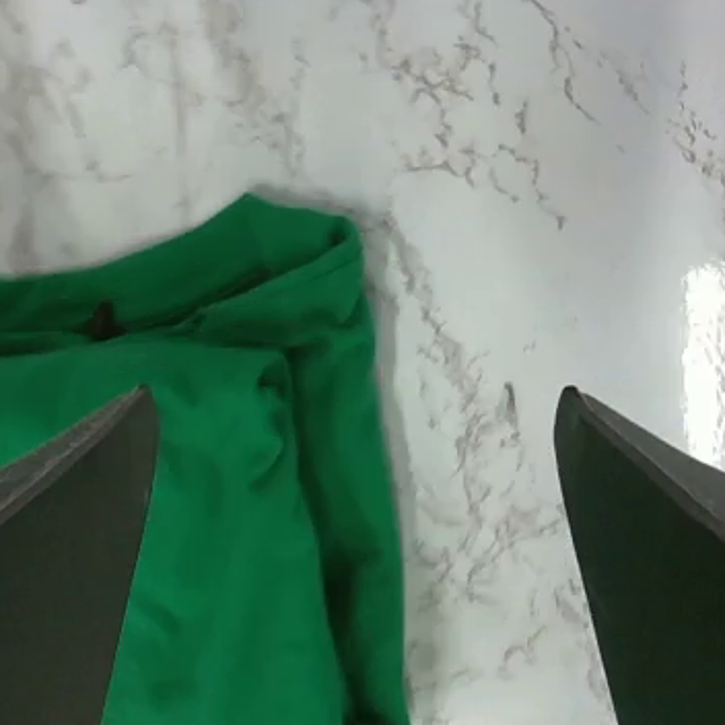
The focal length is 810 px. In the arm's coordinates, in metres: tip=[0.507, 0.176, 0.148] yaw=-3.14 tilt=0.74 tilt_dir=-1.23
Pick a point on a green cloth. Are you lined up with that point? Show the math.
Green cloth: pixel (258, 660)
Spot straight below the gripper: (464, 301)
Gap right in the picture: about -0.060 m
Gap up in the picture: about -0.118 m
Picture right, in the arm's axes = (cos(yaw), sin(yaw)) = (cos(-3.14), sin(-3.14)) = (-1.000, -0.002)
Picture up, in the arm's axes = (-sin(yaw), cos(yaw)) = (0.002, -1.000)
Move = gap right * picture right + gap up * picture up = -0.060 * (-1.000, -0.002) + (-0.118) * (0.002, -1.000) = (0.060, 0.118) m
New position = tip + move = (0.507, 0.176) + (0.060, 0.118) = (0.567, 0.294) m
Distance to move = sqrt(0.060^2 + 0.118^2) = 0.132 m
Lined up (within 0.02 m)? 0.132 >= 0.02, so no
